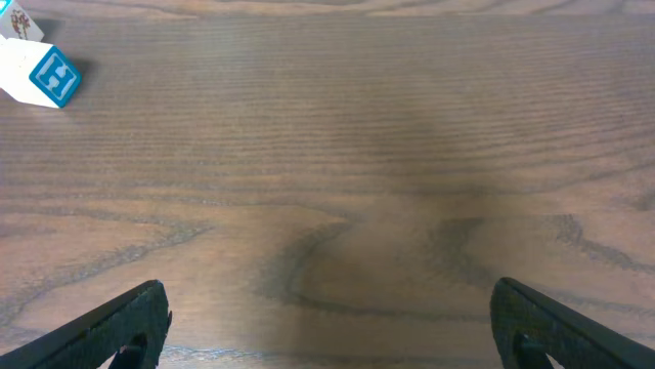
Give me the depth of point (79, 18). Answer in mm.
approx. 264 millimetres
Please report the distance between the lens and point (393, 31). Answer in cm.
approx. 26.5 centimetres
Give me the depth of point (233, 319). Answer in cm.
approx. 16.8 centimetres
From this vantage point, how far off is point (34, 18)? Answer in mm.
approx. 263 millimetres
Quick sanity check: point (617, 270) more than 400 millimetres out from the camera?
no
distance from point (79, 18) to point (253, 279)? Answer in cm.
approx. 25.8 centimetres
